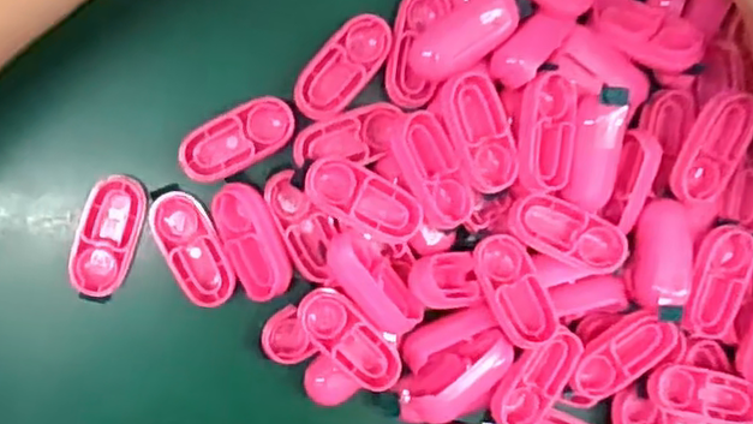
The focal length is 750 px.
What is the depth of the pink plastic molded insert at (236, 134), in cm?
21.3
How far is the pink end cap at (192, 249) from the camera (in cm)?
21.7
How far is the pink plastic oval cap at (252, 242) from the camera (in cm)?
21.3
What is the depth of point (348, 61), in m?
0.213
